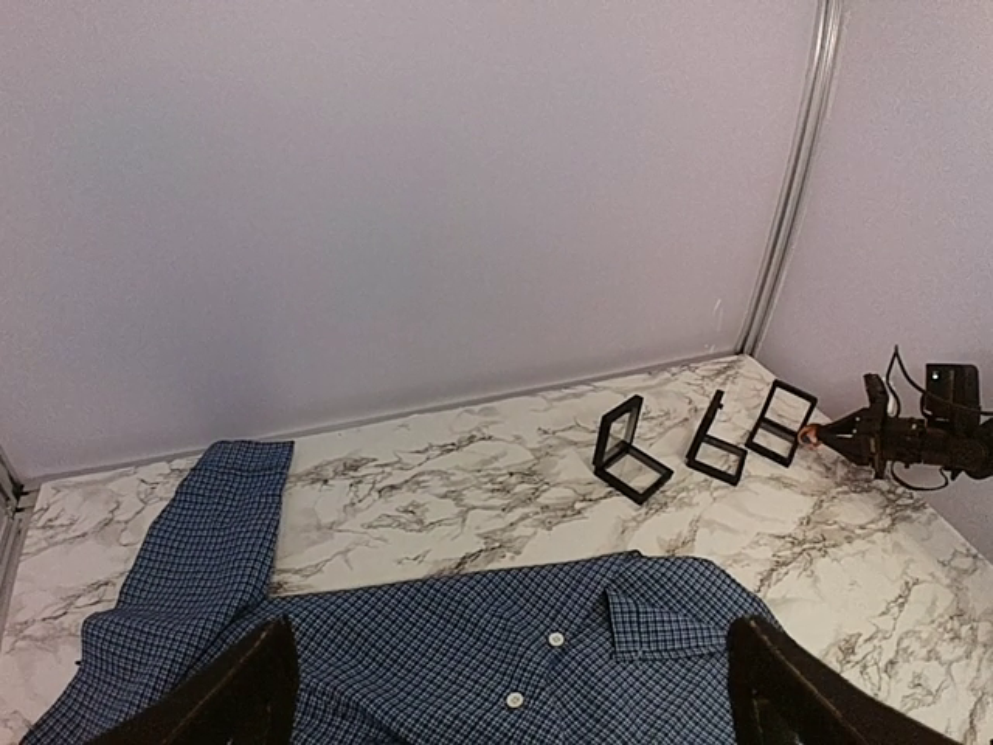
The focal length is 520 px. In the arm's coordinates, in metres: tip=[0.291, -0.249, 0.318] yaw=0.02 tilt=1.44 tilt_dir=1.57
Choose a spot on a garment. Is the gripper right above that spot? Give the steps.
Garment: pixel (595, 651)
Going straight down, the gripper lands: below the picture
Gap right in the picture ≈ 0.106 m
Gap up in the picture ≈ 0.161 m
Picture right, in the arm's axes = (cos(yaw), sin(yaw)) = (cos(0.02), sin(0.02)) = (1.000, 0.020)
Picture up, in the arm's axes = (-sin(yaw), cos(yaw)) = (-0.020, 1.000)
Move = gap right * picture right + gap up * picture up = 0.106 * (1.000, 0.020) + 0.161 * (-0.020, 1.000) = (0.103, 0.163) m
New position = tip + move = (0.291, -0.249) + (0.103, 0.163) = (0.394, -0.086) m
Distance to move = sqrt(0.103^2 + 0.163^2) = 0.193 m
Lined up (within 0.02 m)? 0.193 >= 0.02, so no
